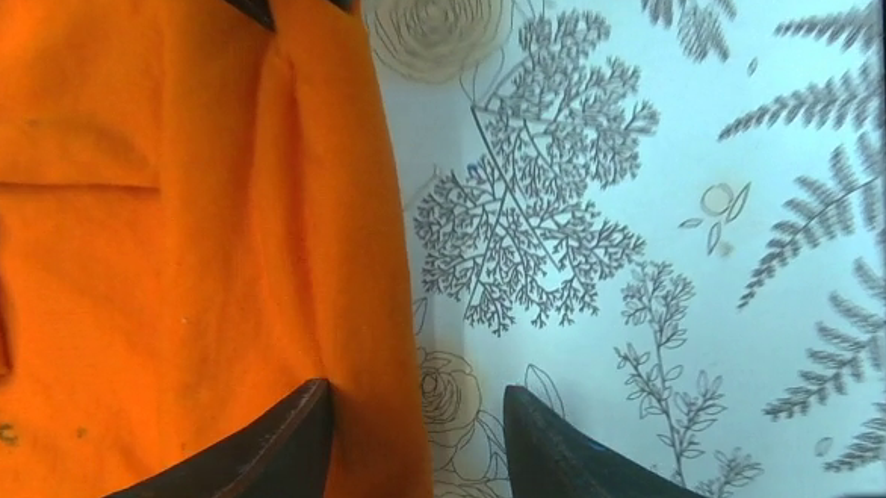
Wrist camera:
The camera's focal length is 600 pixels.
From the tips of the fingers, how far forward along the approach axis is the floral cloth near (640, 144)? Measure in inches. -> Still 2.0 inches.
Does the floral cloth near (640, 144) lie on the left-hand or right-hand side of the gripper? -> Hmm, right.
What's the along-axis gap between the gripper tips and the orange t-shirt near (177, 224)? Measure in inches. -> Estimated 1.3 inches.
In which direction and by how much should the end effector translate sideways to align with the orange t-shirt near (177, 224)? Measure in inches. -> 2.4 inches to the left, more or less.
